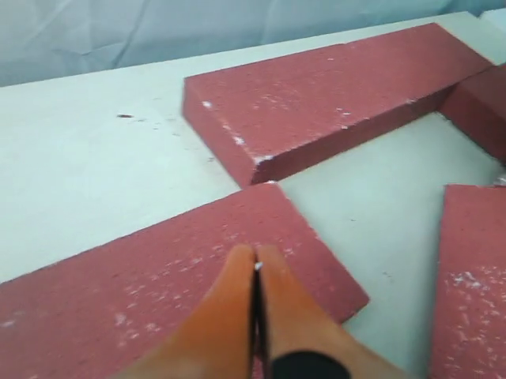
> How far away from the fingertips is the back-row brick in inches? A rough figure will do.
13 in.
